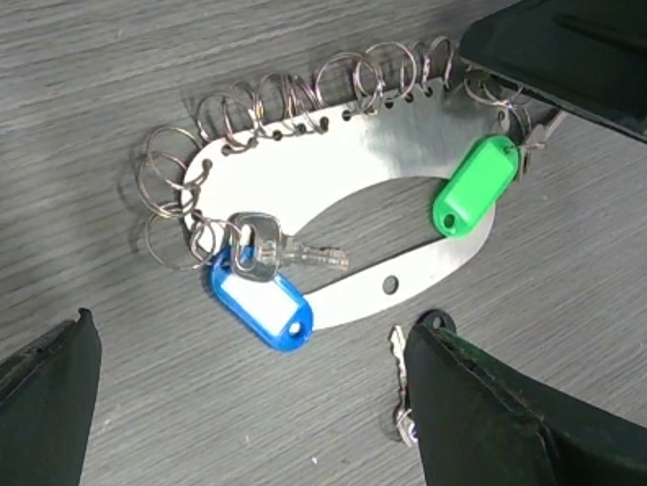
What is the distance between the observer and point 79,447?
0.127 m

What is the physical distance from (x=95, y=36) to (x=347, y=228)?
4.43 inches

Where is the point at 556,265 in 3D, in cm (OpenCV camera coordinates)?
(11.0, 1.1, 31.3)

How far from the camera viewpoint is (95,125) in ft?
0.647

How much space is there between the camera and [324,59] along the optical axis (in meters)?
0.239

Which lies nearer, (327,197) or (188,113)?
(188,113)

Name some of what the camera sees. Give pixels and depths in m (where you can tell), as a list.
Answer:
- keyring [360, 202]
- dark key [402, 398]
- blue-headed key [262, 305]: 0.225 m
- green-headed key [474, 182]: 0.269 m

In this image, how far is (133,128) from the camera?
0.204 m

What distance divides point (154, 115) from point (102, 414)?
0.327 ft

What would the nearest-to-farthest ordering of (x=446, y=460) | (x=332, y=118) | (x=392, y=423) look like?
(x=446, y=460), (x=332, y=118), (x=392, y=423)

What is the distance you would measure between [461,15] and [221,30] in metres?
0.109

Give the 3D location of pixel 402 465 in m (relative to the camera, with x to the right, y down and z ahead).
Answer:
(0.033, 0.094, 0.272)

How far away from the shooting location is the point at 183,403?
219mm

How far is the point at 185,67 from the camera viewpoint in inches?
8.32

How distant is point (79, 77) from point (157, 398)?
10.8 cm

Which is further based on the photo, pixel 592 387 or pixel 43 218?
pixel 592 387

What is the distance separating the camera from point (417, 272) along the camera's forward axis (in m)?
0.268

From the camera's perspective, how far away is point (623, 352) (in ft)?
1.129
